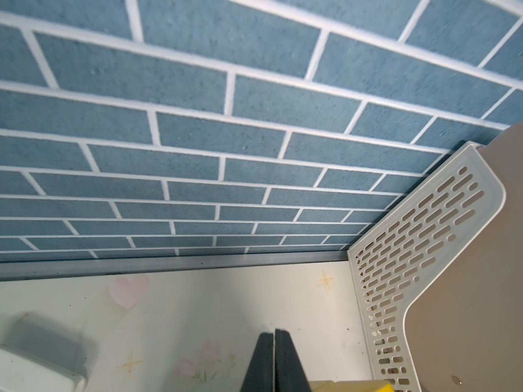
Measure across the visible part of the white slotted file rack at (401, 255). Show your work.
Real span: about 32.5 cm
Opposite edges: (369, 355), (461, 146)
Span in the image = sqrt((461 - 369)^2 + (355 - 146)^2) = 228 px
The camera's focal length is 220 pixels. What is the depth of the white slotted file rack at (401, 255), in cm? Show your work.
Distance = focal length * real span / span in the image = 220 * 32.5 / 228 = 31.4 cm
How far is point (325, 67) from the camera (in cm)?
18.3
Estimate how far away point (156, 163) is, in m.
0.23
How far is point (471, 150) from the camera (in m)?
0.26
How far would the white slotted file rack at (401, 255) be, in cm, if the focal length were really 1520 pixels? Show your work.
Distance = focal length * real span / span in the image = 1520 * 32.5 / 228 = 216.7 cm
